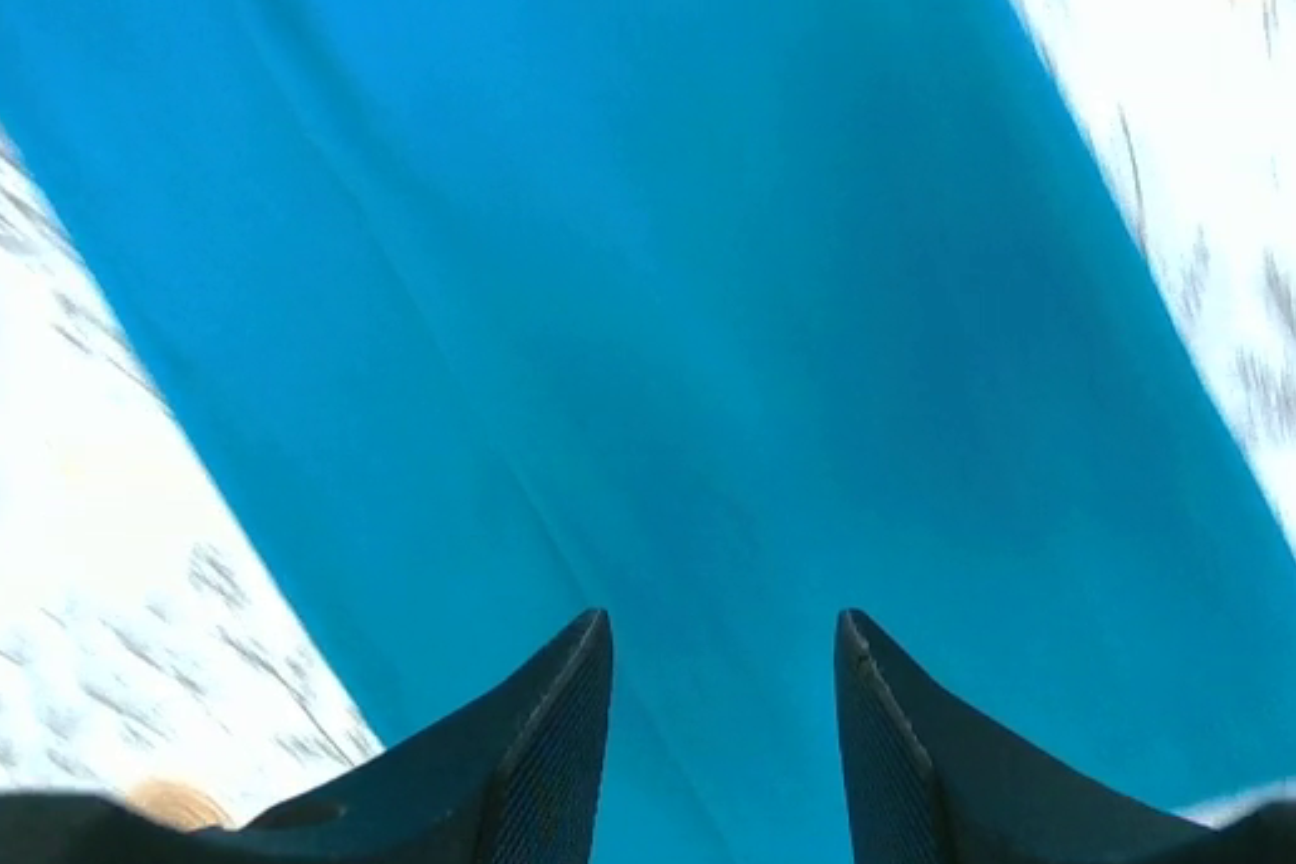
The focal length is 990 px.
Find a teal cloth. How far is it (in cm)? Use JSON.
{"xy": [654, 257], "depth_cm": 19.3}
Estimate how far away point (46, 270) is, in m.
0.22
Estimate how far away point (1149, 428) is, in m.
0.19
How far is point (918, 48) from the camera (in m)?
0.17
